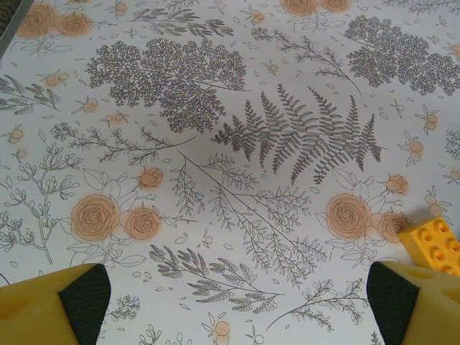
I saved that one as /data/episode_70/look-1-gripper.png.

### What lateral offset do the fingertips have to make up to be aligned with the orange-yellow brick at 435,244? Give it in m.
Right: 0.158 metres

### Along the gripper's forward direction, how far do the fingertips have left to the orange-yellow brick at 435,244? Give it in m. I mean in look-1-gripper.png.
0.104 metres

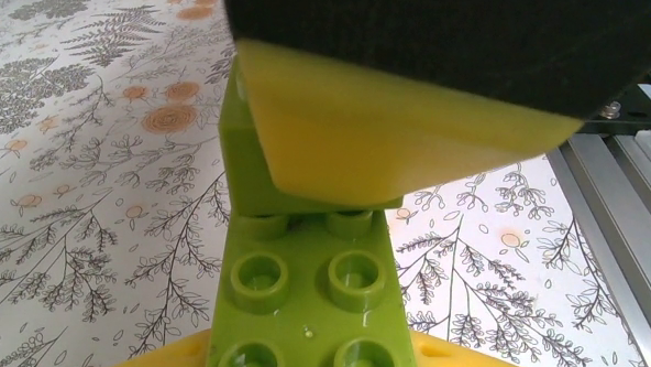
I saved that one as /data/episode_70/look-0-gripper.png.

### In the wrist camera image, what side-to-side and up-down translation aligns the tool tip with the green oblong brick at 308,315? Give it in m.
Left: 0.001 metres, up: 0.024 metres

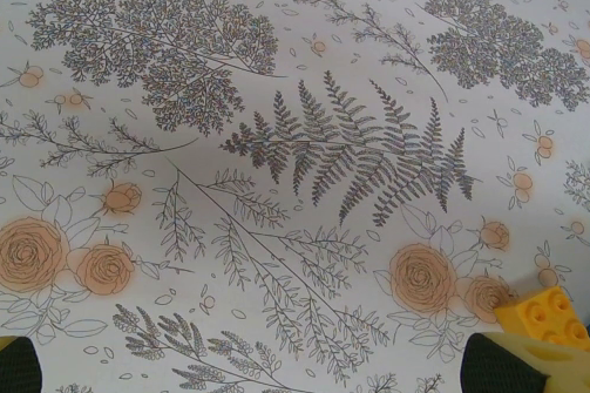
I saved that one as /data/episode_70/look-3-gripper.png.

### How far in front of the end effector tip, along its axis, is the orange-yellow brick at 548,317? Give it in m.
0.117 metres

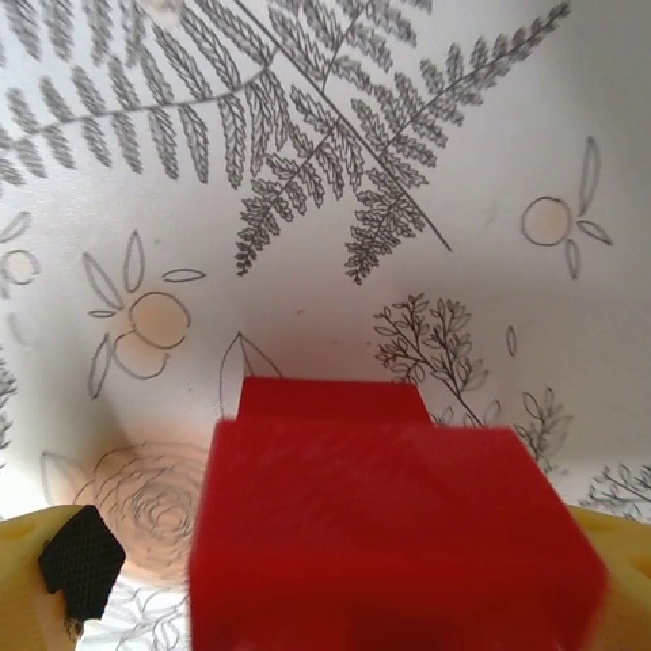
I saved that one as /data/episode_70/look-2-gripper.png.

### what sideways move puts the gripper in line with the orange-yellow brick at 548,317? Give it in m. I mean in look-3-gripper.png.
Right: 0.161 metres

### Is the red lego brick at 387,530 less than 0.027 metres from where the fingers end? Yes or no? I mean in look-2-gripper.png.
No

